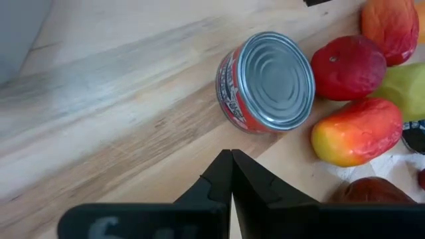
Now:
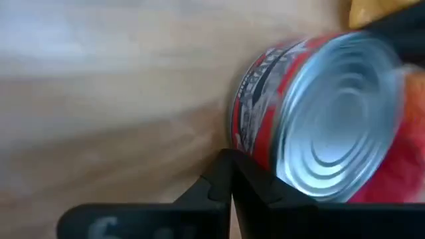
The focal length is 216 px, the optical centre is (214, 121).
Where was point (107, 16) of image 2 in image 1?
[190, 39]
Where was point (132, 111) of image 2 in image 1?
[213, 74]
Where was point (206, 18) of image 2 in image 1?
[227, 20]
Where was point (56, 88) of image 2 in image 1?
[186, 73]
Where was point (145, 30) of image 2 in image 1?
[205, 38]
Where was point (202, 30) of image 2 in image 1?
[228, 26]
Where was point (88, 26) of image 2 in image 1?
[186, 46]
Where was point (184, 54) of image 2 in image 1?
[224, 41]
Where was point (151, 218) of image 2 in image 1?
on the gripper
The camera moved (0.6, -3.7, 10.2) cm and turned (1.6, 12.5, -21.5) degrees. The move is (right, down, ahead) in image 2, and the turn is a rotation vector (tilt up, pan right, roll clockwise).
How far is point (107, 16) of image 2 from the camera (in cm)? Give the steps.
Same point in image 1: (190, 39)
Lens distortion: small
Corrected for the turn = (190, 39) rotated by (-1.6, -12.5, 21.5) degrees = (174, 31)
Shift in x = 174 - 107 = 67 px
Pixels from centre = 174 - 214 = -40 px
Depth = (focal length * move right - pixels from centre * move ahead) / shift = (216 * 0.6 - (-40) * 10.2) / 67 = (129.6 - (-408)) / 67 = 537.6 / 67 = 8.0 cm
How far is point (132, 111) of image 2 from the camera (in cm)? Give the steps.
Same point in image 1: (213, 74)
Lens distortion: small
Corrected for the turn = (213, 74) rotated by (-1.6, -12.5, 21.5) degrees = (183, 74)
Shift in x = 183 - 132 = 51 px
Pixels from centre = 183 - 214 = -31 px
Depth = (focal length * move right - pixels from centre * move ahead) / shift = (216 * 0.6 - (-31) * 10.2) / 51 = (129.6 - (-316.2)) / 51 = 445.8 / 51 = 8.7 cm
